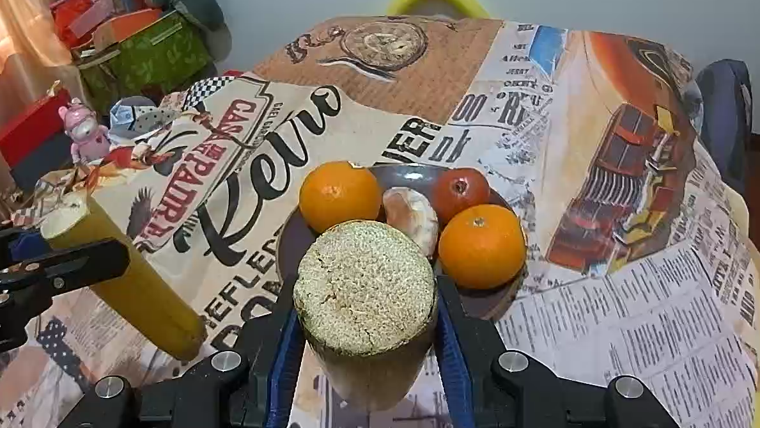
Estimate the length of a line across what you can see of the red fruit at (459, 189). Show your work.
Actual span ≈ 4.7 cm
Edge pixels: (432, 205), (484, 176)
Apparent span = sqrt((484 - 432)^2 + (205 - 176)^2) = 60 px
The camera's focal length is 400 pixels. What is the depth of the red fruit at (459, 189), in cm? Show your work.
Distance from the camera = focal length * actual span / apparent span = 400 * 4.7 / 60 = 31.3 cm
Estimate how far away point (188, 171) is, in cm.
41.9
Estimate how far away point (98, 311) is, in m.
0.283
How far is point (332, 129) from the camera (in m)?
0.463
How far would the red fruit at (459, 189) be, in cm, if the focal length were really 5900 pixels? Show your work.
Distance from the camera = focal length * actual span / apparent span = 5900 * 4.7 / 60 = 462.2 cm
